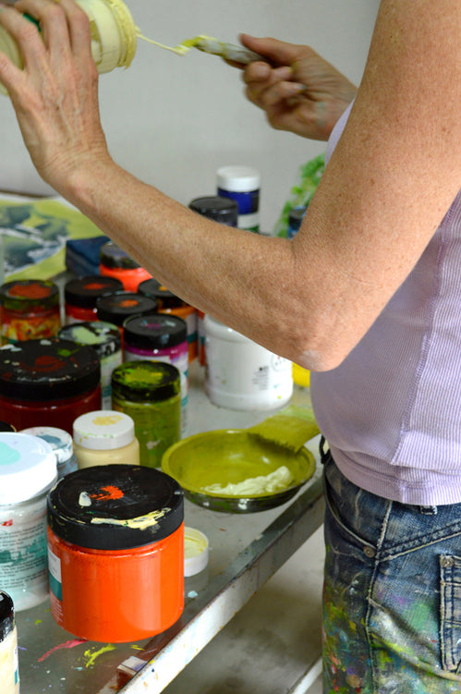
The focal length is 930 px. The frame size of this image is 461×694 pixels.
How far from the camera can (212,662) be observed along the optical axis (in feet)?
4.02

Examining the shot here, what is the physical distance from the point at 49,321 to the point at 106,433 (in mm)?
375

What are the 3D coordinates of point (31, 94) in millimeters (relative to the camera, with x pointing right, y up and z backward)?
(-155, 197, -723)

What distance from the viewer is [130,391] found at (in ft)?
3.35

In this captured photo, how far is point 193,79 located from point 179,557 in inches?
51.1

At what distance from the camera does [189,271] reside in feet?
2.18

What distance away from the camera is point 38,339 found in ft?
3.56

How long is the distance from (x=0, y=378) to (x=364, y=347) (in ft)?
1.41

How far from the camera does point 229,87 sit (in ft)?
6.02

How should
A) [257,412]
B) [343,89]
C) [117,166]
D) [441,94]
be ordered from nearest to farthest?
[441,94]
[117,166]
[343,89]
[257,412]

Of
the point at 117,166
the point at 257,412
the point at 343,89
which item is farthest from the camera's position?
the point at 257,412

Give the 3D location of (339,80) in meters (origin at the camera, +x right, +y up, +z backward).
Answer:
(0.12, 0.29, -1.02)

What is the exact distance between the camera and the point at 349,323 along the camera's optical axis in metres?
0.61

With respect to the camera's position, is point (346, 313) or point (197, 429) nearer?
point (346, 313)

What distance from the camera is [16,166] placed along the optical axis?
6.81 feet

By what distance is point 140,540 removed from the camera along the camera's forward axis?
72 cm

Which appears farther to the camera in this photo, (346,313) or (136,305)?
(136,305)

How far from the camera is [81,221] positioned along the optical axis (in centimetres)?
180

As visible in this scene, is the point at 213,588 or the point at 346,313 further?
the point at 213,588

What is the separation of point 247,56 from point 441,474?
1.80 ft

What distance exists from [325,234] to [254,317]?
0.09 m

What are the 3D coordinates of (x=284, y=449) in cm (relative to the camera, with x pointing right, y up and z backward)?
(6, -12, -111)

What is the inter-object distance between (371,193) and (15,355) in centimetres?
58
